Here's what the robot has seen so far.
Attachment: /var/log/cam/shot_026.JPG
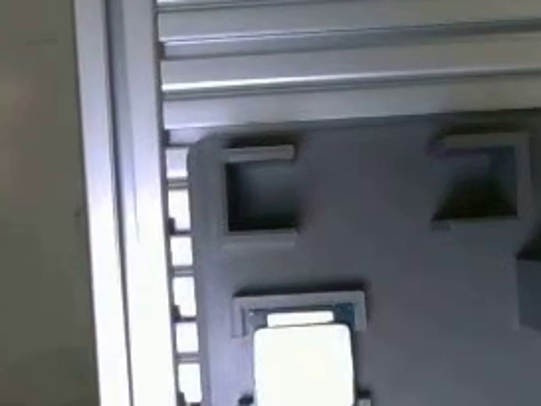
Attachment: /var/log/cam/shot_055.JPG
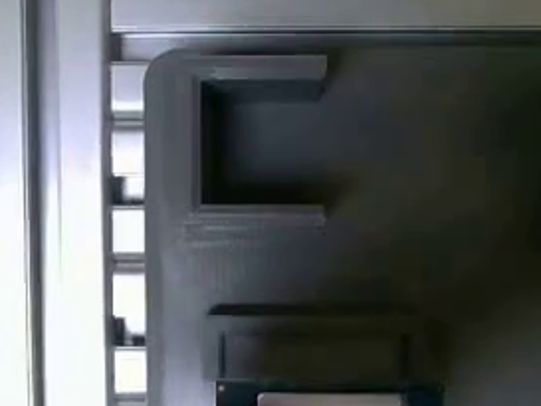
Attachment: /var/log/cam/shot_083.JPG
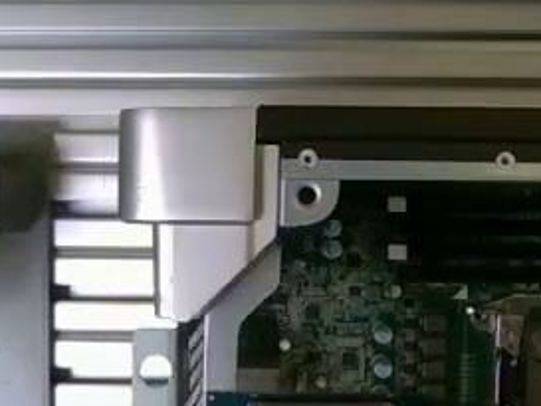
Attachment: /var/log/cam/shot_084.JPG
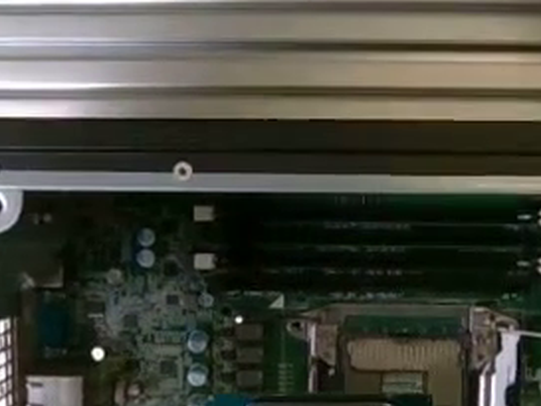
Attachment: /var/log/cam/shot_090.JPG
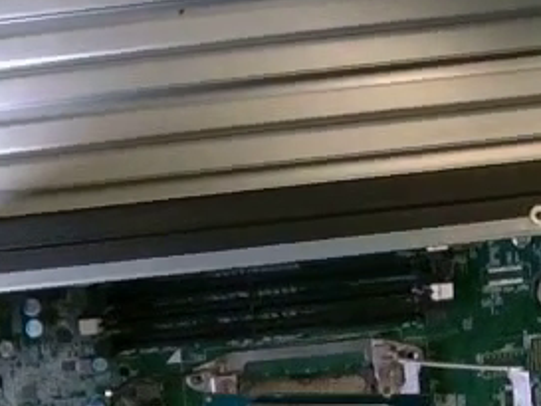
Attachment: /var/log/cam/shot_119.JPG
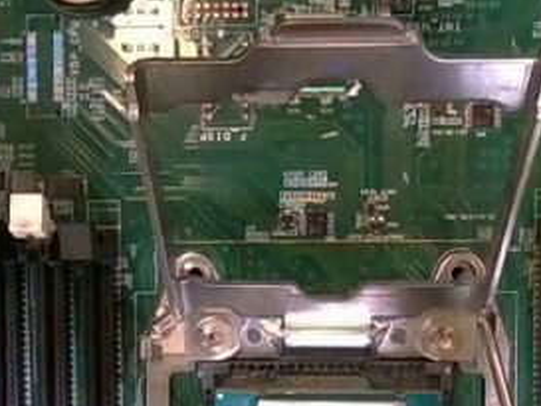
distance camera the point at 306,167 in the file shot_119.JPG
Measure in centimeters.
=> about 16.4 cm
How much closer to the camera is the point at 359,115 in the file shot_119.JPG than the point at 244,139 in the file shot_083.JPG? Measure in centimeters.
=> 3.5 cm
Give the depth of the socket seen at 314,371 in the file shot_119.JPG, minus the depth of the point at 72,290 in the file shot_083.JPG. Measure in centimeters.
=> -20.8 cm
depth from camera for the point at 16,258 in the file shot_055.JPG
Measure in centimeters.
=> about 21.6 cm
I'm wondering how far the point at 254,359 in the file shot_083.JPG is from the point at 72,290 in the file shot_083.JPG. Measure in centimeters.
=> about 9.9 cm
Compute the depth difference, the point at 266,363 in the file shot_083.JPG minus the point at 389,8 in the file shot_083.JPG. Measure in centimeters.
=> about -4.9 cm
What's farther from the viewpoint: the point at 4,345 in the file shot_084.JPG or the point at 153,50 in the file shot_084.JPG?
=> the point at 153,50 in the file shot_084.JPG
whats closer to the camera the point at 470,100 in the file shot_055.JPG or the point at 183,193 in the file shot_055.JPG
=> the point at 183,193 in the file shot_055.JPG
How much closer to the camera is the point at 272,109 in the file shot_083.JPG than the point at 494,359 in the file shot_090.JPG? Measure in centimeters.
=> 13.8 cm
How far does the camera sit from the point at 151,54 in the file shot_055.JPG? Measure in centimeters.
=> about 21.9 cm
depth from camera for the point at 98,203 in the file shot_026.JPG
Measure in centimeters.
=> about 35.0 cm
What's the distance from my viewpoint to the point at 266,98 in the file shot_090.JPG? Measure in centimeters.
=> about 36.6 cm
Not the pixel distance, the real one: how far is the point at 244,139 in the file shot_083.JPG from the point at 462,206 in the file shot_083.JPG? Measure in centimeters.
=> about 17.5 cm
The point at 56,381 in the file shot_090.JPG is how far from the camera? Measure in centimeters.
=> about 33.9 cm
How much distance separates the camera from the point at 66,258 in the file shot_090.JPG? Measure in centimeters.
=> about 19.0 cm
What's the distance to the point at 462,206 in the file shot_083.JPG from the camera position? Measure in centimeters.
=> about 34.6 cm
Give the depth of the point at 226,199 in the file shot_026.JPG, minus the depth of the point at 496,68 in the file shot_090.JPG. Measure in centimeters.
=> -5.6 cm
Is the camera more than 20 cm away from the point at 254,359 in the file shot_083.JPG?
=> yes
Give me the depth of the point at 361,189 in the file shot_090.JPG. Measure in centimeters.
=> about 18.8 cm
